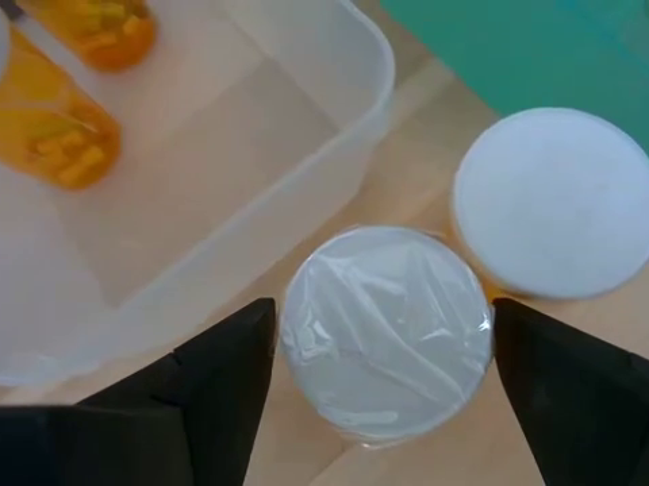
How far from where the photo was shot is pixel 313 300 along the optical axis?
0.312ft

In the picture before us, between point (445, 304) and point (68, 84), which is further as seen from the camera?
point (68, 84)

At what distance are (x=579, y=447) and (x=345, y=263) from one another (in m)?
0.05

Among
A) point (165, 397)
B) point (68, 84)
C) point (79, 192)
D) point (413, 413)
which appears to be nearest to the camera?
point (165, 397)

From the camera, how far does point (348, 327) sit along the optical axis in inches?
3.63

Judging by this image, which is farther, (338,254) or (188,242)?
(188,242)

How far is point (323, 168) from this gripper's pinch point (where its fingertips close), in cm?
8.2

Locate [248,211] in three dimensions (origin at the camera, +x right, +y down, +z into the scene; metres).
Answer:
(-0.029, -0.012, 0.169)

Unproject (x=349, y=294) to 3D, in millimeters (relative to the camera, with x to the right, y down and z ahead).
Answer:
(5, 11, 94)

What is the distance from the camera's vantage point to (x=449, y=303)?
92mm

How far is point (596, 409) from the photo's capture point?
2.44 inches

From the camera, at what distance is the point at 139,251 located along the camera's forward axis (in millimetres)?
173

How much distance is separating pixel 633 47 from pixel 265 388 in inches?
7.68

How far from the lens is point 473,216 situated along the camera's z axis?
0.321 ft

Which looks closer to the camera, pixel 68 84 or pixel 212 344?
pixel 212 344

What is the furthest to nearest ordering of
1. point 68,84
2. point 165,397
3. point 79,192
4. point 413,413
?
point 79,192 > point 68,84 > point 413,413 > point 165,397

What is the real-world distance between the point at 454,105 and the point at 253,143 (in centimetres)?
8.2

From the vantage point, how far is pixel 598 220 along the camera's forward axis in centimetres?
9.6

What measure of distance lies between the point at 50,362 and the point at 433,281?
6.00 inches

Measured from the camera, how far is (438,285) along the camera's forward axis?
0.09m

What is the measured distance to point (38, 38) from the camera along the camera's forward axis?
0.652ft

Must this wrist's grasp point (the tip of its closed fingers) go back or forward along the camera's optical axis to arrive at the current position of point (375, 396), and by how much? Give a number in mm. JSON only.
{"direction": "back", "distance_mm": 20}

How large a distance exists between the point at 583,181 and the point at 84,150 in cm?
16.8

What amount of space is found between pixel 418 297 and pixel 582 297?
0.04m

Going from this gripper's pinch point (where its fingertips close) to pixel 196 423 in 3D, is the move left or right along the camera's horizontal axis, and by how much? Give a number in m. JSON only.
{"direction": "left", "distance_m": 0.033}

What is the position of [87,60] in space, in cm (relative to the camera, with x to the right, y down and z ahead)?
(-10.0, -7.7, 18.7)

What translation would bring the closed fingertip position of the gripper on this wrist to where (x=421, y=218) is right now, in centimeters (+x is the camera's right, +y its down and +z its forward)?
(2.3, -3.0, 5.7)
